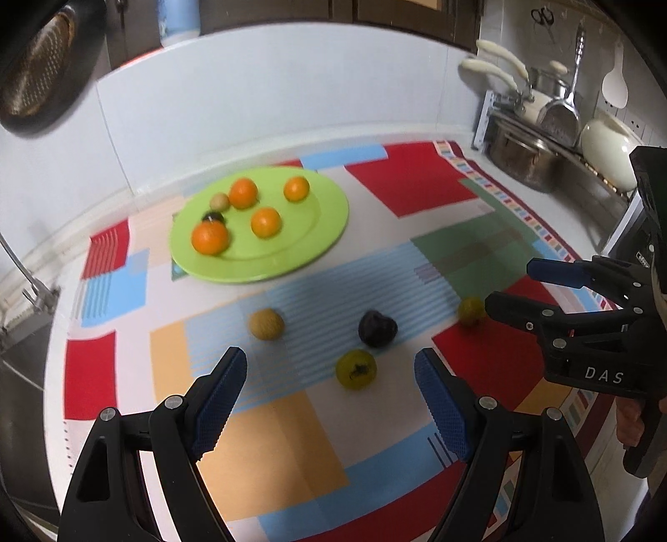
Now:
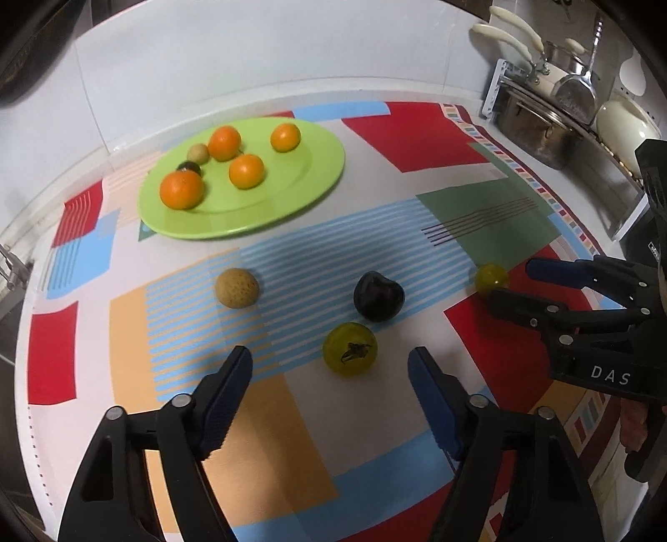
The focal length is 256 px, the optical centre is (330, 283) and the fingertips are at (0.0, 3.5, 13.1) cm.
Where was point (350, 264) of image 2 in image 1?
[355, 303]
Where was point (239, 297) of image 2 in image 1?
[270, 331]
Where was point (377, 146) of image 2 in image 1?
[377, 192]
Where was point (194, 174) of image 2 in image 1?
[220, 224]
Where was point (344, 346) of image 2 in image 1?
[351, 367]
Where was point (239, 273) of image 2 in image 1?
[267, 312]
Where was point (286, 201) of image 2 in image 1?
[301, 251]
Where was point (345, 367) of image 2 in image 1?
[353, 382]
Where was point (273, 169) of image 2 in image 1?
[287, 219]
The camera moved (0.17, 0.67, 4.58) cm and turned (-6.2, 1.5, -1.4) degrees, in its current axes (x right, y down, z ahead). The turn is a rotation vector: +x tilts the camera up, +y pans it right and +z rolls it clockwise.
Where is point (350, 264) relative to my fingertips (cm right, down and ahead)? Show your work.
Same point in image 1: (355, 303)
Lens distortion: small
Without the rotation = (355, 303) rotated by (6.2, -1.5, 1.4) degrees = (348, 276)
Disparity in y = 276 - 264 = 12 px
Pixels from centre = 276 - 283 = -7 px
Depth = (focal length × move down - pixels from centre × move ahead) / disparity = (256 × 0.67 - (-7) × 4.58) / 12 = (171.52 - (-32.06)) / 12 = 203.58 / 12 = 17.0 cm
Right of the camera = (x - centre x) × depth / focal length = (350 - 330) × 17.0 / 256 = 1.3 cm
Down from the camera = (y - centre y) × depth / focal length = (264 - 283) × 17.0 / 256 = -1.3 cm
Offset = (right, down, depth) - fingertips = (1.3, -1.3, 17.0) - (0.0, 3.5, 13.1) = (1.3, -4.8, 3.9) cm
Between the fingers? no
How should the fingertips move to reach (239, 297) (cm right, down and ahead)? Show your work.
Same point in image 1: (270, 331)
Lens distortion: small
Without the rotation = (270, 331) rotated by (6.2, -1.5, 1.4) degrees = (263, 301)
Disparity in x = 263 - 239 = 24 px
Pixels from centre = 263 - 330 = -67 px
Depth = (focal length × move right - pixels from centre × move ahead) / disparity = (256 × 0.17 - (-67) × 4.58) / 24 = (43.52 - (-306.86)) / 24 = 350.38 / 24 = 14.6 cm
Right of the camera ≈ -5.4 cm
Down from the camera ≈ 0.8 cm
Offset = (right, down, depth) - fingertips = (-5.4, 0.8, 14.6) - (0.0, 3.5, 13.1) = (-5.4, -2.7, 1.5) cm
Between the fingers? no
